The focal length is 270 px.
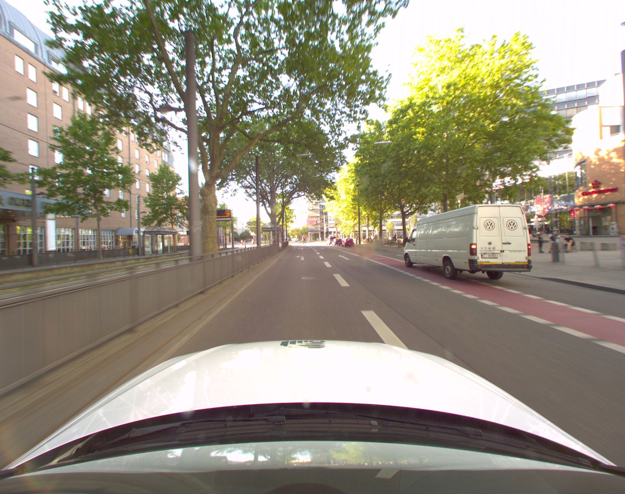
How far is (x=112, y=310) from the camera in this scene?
339 cm

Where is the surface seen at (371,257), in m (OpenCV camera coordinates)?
(4.43, 0.76, 21.14)

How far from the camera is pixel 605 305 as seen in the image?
653 cm

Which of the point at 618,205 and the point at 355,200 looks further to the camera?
the point at 355,200

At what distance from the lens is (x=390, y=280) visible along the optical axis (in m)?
9.98

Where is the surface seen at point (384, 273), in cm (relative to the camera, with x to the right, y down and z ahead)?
(311, 112, 1210)

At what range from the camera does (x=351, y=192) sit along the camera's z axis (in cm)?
5401

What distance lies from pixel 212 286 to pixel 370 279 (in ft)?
18.2

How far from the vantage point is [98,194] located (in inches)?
860

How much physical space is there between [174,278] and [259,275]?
6026 millimetres

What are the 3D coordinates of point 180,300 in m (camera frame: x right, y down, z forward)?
(-2.61, 1.04, 5.27)

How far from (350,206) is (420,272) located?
160 ft

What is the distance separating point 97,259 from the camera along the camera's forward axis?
69.6 feet

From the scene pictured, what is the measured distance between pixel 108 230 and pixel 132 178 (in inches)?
954

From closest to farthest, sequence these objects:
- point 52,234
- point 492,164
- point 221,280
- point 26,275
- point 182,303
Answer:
point 182,303
point 221,280
point 26,275
point 492,164
point 52,234

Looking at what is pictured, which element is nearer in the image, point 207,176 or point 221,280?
point 221,280

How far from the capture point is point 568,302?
6862 mm

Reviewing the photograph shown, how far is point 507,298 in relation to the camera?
7175 mm

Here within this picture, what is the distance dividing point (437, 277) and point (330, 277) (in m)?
4.06

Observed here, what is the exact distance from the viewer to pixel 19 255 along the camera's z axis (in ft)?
51.6

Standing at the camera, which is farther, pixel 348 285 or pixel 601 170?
pixel 601 170

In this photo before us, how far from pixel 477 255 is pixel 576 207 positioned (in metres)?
39.3

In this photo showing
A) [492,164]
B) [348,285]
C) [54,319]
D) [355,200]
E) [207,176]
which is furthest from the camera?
[355,200]
